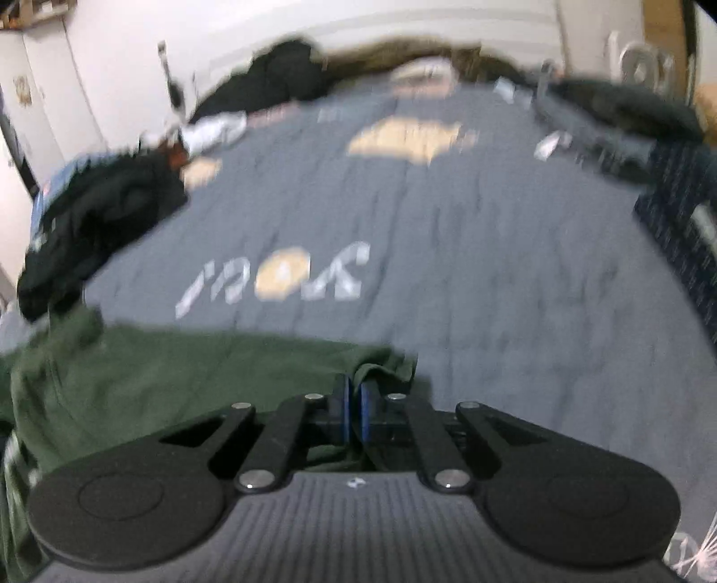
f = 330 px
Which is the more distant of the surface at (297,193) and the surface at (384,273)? the surface at (297,193)
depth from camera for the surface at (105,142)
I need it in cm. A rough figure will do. about 169 cm
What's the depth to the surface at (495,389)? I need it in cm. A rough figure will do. about 19 cm
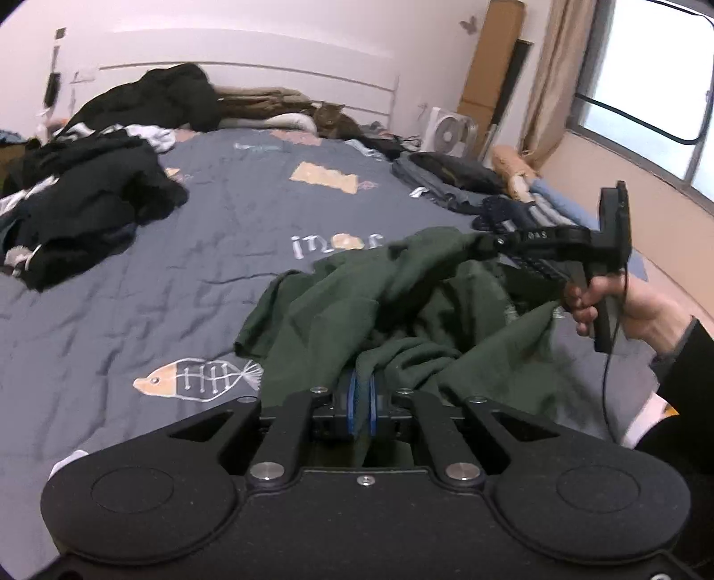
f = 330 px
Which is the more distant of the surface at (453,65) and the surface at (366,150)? the surface at (453,65)
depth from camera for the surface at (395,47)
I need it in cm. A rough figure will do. about 162 cm
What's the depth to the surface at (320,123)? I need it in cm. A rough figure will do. about 143 cm
